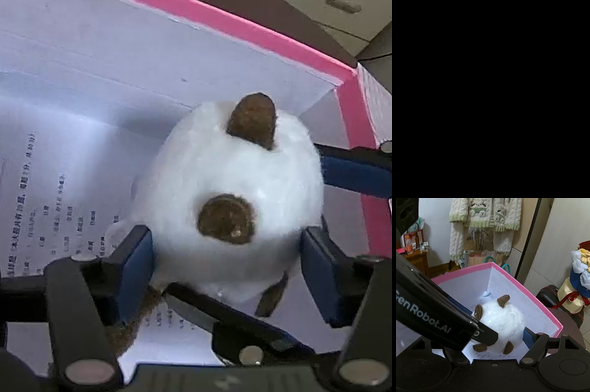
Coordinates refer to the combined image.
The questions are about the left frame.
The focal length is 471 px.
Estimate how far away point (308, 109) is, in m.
0.265
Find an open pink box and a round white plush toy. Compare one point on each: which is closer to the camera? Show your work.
Open pink box: at (151, 28), depth ≈ 21.5 cm
Round white plush toy: at (237, 180), depth ≈ 14.5 cm
Compare the depths: 14.5 < 21.5
Closer to the camera: round white plush toy
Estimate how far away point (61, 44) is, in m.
0.221
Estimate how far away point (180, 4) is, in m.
0.206
